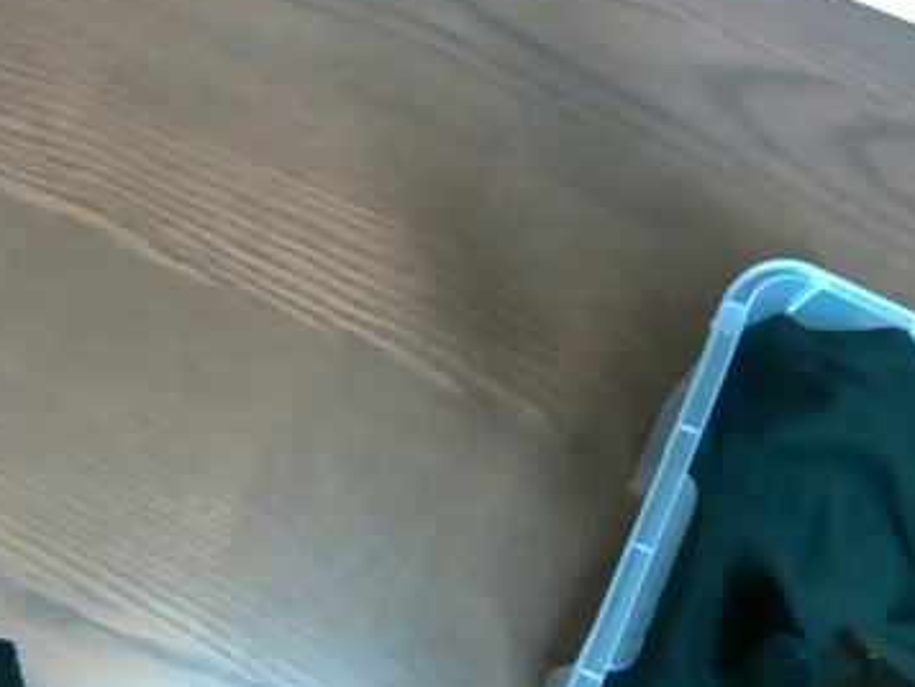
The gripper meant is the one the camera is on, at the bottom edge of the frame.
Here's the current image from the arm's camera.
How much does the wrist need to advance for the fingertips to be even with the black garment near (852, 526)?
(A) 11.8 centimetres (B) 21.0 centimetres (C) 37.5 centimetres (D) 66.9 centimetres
B
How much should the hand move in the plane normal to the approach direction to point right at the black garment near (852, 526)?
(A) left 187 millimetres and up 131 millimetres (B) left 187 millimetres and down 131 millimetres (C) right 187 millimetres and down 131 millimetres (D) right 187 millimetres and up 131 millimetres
C
